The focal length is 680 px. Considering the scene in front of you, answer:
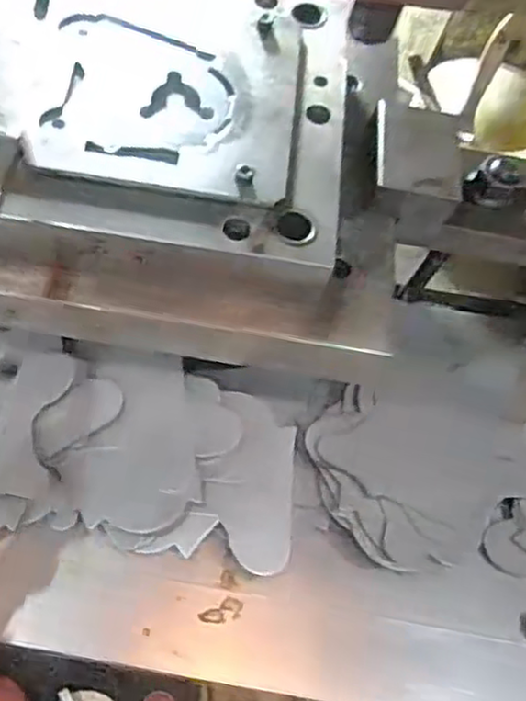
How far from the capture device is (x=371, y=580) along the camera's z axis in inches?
22.93

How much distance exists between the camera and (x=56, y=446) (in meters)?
0.545

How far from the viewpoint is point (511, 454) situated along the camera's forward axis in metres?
0.664

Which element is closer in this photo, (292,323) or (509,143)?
(292,323)

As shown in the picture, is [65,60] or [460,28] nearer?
[65,60]

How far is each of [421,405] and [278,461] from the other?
0.169 metres

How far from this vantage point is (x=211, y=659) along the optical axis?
20.89 inches

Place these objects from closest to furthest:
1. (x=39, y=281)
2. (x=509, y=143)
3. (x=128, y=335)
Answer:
(x=39, y=281)
(x=128, y=335)
(x=509, y=143)

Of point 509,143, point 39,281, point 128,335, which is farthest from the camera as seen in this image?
point 509,143

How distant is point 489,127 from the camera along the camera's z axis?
2.695ft

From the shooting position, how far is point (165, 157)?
511 millimetres

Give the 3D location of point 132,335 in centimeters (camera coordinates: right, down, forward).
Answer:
(-10.9, -1.0, 55.6)

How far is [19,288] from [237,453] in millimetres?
219

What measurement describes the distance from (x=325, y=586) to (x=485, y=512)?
0.160 metres

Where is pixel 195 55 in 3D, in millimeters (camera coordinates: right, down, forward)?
(-58, -228, 568)

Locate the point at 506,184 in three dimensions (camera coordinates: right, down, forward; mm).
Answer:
(187, -128, 618)

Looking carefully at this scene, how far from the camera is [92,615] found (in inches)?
20.45

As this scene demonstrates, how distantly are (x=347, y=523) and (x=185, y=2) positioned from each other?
44.8 cm

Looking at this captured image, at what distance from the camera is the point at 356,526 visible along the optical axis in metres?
0.569

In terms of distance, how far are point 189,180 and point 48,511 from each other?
0.281 meters

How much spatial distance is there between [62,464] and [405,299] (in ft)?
1.283

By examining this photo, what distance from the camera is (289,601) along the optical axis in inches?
22.27

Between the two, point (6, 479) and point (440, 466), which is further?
point (440, 466)
